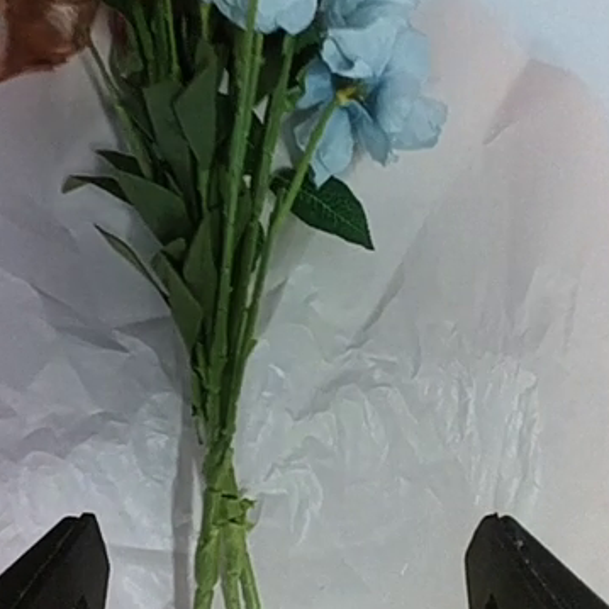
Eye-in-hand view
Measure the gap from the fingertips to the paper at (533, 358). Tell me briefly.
About 18.8 centimetres.
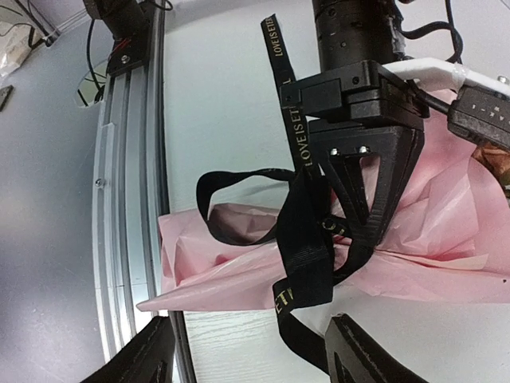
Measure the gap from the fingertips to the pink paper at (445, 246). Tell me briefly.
About 14.6 centimetres.
